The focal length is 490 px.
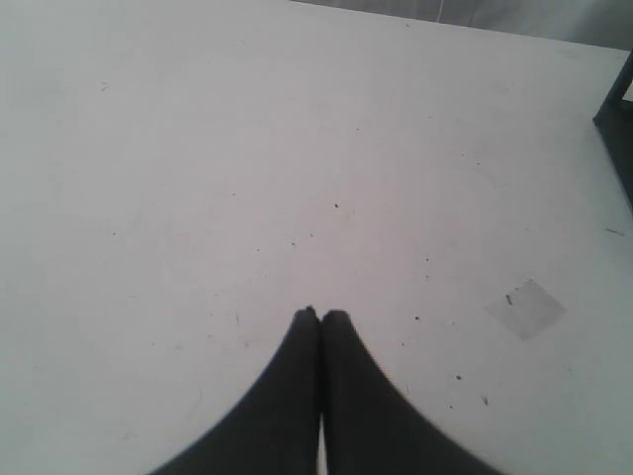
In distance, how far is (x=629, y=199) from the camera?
0.437m

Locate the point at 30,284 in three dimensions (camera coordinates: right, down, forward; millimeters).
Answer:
(-179, 43, 309)

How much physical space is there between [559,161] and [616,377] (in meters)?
0.235

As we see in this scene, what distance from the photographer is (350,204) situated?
40.2cm

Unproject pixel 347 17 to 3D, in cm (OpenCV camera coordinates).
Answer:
(4.6, -27.6, 68.2)

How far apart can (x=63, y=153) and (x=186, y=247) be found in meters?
0.157

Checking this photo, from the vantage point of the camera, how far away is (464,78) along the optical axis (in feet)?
1.916

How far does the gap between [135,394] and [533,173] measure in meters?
0.383

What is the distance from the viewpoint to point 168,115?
1.551ft

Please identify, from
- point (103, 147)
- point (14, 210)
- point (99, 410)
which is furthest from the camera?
point (103, 147)

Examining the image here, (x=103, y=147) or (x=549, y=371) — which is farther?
(x=103, y=147)

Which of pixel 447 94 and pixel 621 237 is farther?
pixel 447 94

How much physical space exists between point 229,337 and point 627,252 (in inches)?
12.50

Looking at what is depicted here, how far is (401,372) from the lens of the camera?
28.5cm

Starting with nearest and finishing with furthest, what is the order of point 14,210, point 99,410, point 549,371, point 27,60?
point 99,410 < point 549,371 < point 14,210 < point 27,60

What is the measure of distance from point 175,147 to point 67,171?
0.088m

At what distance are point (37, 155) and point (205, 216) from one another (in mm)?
159

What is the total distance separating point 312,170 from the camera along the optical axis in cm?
43.1

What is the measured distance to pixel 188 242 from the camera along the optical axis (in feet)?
1.151

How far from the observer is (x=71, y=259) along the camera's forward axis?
12.92 inches

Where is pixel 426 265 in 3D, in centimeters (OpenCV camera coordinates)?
(8.2, 3.7, 35.7)

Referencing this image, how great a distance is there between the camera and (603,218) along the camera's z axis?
41.9cm
